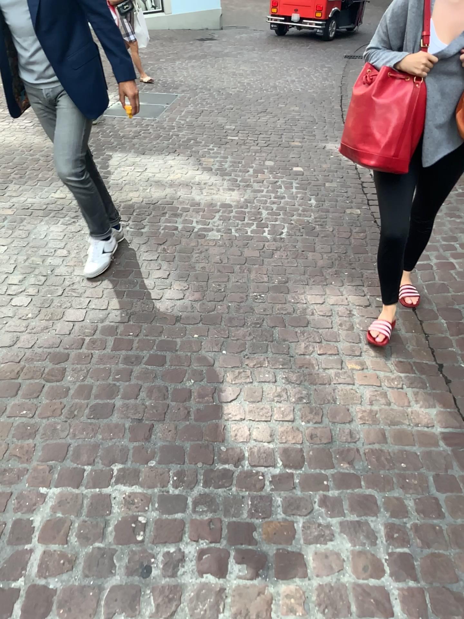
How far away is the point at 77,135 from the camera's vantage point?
249 cm

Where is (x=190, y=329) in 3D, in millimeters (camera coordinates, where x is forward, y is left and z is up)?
(2404, 188, -122)

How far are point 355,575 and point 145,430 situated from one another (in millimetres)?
850

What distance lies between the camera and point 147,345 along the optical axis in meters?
2.29

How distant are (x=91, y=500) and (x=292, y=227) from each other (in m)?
2.24

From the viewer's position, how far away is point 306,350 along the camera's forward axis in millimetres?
2287

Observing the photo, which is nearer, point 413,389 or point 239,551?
point 239,551

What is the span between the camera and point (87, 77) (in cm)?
232

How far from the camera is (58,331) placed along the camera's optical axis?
7.77 feet

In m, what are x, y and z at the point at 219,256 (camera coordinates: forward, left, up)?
(3.01, 0.06, 0.27)

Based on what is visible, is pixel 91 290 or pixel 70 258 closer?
pixel 91 290

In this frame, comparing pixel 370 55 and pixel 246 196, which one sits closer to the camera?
pixel 370 55

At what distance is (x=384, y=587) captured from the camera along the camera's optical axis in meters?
1.42

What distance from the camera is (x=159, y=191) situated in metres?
3.83

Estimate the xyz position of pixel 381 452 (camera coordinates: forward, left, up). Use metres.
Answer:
(1.82, -0.53, -0.53)

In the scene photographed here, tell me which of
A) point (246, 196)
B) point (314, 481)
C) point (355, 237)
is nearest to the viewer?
point (314, 481)

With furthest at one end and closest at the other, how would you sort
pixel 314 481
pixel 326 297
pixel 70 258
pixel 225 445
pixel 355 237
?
pixel 355 237 → pixel 70 258 → pixel 326 297 → pixel 225 445 → pixel 314 481

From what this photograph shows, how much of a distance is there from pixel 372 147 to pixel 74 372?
1.47m

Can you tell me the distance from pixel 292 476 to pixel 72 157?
6.03ft

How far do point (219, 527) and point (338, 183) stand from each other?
122 inches

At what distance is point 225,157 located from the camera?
450 centimetres

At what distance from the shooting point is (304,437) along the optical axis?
6.13ft

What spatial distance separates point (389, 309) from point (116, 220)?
1.63m
